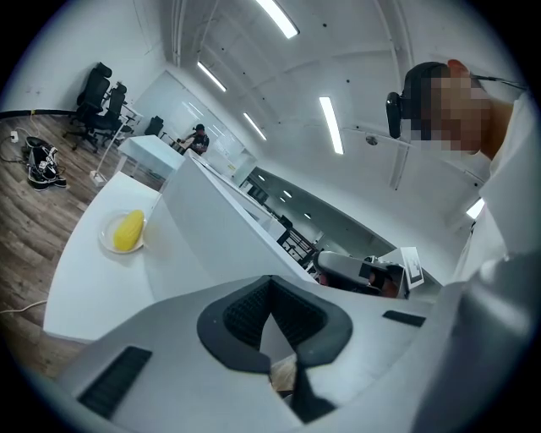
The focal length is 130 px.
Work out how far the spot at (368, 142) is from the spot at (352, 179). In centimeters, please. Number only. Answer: 193.8
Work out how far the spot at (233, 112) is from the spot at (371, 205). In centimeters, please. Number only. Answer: 596.3
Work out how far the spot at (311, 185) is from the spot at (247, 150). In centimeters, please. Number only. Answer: 343.9
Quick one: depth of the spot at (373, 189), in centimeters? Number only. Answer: 290.5
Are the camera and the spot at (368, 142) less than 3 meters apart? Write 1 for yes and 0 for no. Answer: 1
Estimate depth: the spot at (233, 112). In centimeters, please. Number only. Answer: 432.8
